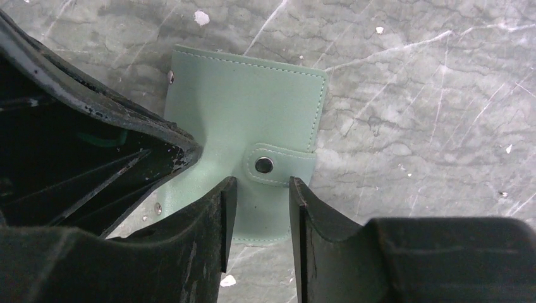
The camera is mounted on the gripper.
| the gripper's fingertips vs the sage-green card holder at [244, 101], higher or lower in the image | lower |
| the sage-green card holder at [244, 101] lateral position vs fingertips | 0.4 inches left |
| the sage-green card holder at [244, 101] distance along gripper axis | 1.4 inches |
